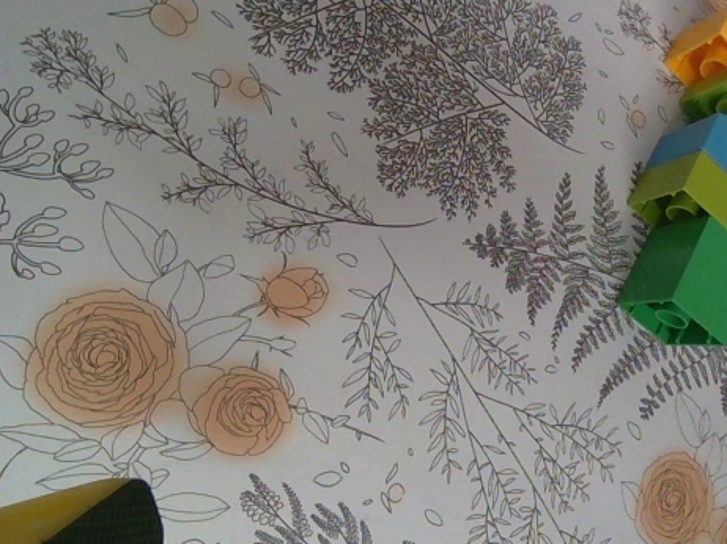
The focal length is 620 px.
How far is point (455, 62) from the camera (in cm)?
22.7
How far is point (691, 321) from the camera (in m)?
0.241
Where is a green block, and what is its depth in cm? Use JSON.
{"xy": [691, 279], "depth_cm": 22.2}
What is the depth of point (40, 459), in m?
0.164
